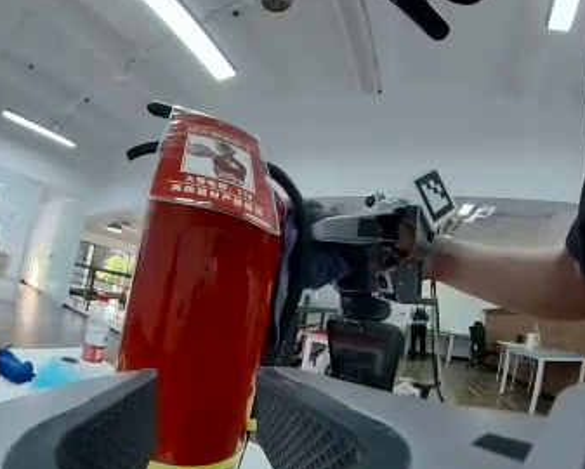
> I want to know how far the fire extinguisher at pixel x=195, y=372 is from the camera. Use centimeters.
Maybe 16.6 centimeters.
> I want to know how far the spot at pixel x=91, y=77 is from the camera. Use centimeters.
Maybe 277.1 centimeters.
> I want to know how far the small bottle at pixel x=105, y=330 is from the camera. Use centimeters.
Maybe 56.5 centimeters.
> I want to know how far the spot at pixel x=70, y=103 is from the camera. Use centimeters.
Maybe 309.4 centimeters.
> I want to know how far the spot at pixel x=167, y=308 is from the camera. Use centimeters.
Maybe 16.8 centimeters.
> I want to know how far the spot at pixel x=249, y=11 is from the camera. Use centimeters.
Maybe 220.7 centimeters.
